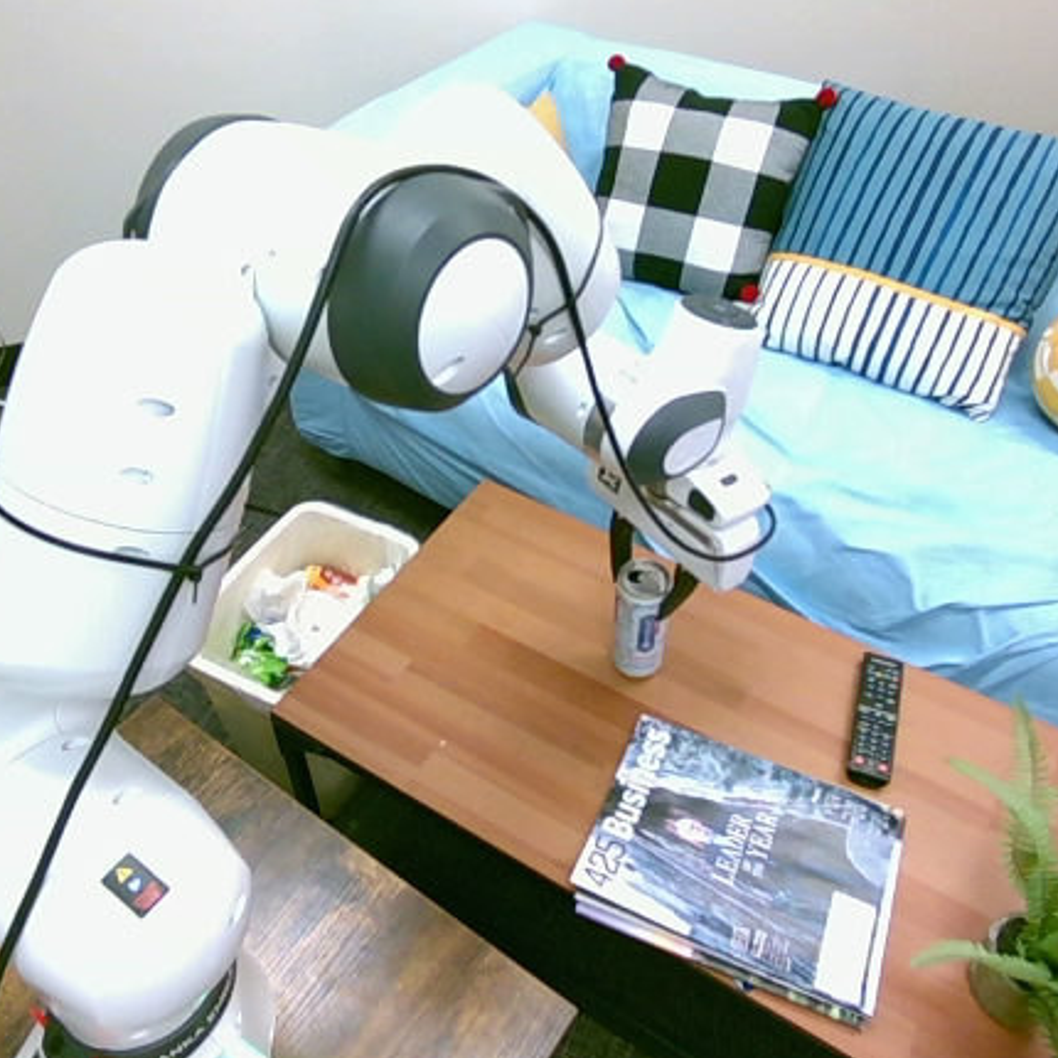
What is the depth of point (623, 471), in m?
0.793
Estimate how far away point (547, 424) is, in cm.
83.6
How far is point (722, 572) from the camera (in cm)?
89.5
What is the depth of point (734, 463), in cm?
88.9
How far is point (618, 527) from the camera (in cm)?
102.2
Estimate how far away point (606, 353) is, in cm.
80.3
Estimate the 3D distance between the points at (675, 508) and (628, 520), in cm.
8.3
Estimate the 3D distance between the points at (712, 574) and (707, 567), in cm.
0.8
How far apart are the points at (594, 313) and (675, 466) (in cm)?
23.8
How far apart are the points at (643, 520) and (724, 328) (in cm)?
24.0
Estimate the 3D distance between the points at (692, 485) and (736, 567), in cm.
9.2
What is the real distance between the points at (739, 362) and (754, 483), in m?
0.127
